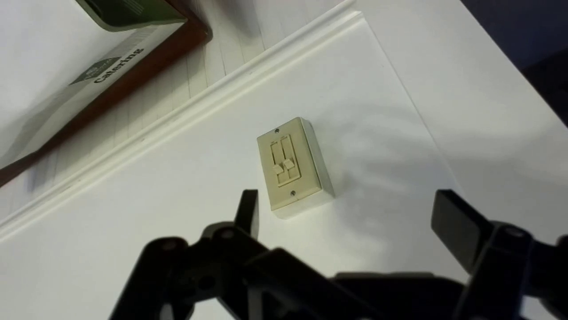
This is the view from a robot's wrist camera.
At which pixel can you see a light switch, and how far away, in centimeters? Answer "unknown" if you can't see it. (290, 166), 41.4 centimetres
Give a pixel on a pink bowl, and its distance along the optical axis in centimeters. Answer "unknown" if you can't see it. unknown
What's the distance to point (132, 80) from the camera position (centimeters)? 69.3 centimetres
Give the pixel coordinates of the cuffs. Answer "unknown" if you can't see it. unknown
